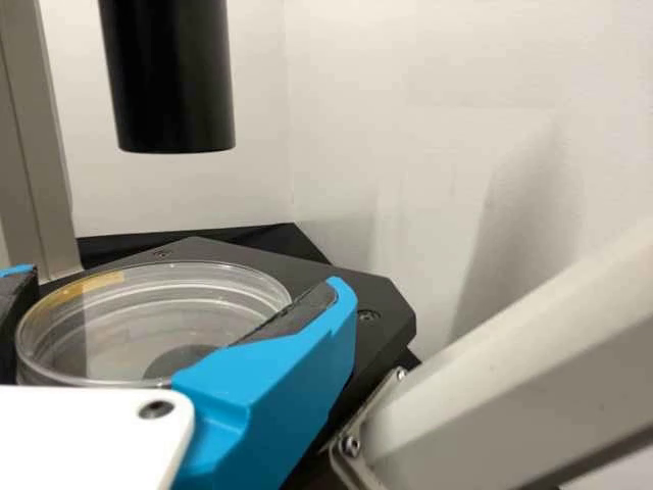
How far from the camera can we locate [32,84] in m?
0.253

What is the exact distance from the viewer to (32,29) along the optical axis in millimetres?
248

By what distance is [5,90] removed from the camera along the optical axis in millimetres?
245

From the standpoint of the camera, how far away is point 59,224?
0.280 m

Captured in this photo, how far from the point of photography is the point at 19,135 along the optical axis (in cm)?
25.4

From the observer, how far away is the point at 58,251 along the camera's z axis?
0.283 m

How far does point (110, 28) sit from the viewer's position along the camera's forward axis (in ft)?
0.529

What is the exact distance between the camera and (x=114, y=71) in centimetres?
16.6

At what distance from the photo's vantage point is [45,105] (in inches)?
10.25
